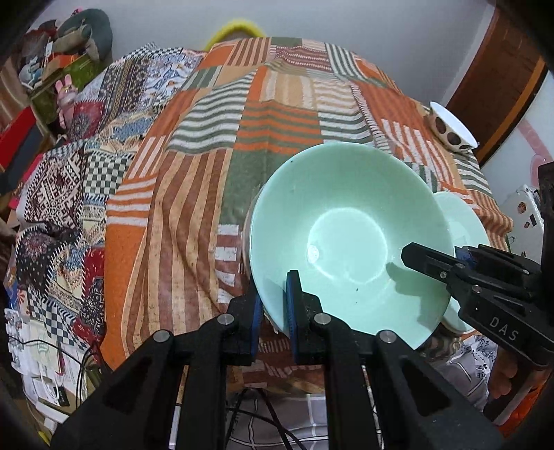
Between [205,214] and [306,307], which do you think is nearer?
[306,307]

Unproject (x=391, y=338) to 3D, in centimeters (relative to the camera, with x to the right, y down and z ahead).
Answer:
(4.1, 4.2, 6.1)

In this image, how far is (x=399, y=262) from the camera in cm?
15.1

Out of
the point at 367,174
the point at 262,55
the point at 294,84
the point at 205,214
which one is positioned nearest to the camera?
the point at 367,174

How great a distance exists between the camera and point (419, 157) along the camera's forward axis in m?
0.252

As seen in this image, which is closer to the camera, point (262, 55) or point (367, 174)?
point (367, 174)

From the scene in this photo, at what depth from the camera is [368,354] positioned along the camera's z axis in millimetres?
61

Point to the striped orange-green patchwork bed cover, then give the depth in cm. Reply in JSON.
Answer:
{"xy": [277, 114], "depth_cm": 28.2}

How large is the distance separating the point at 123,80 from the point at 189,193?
0.704 meters

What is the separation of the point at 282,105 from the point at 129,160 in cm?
35.7

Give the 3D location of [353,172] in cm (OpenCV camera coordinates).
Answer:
(5.6, -3.8, 14.7)

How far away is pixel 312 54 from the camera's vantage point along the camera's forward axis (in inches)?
20.41

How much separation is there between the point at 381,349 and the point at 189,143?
0.958 ft

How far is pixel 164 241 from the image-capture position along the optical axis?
179 millimetres

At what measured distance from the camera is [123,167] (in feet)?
1.227

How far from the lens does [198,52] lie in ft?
1.968

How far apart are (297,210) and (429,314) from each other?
0.125 m

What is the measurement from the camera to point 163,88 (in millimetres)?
470
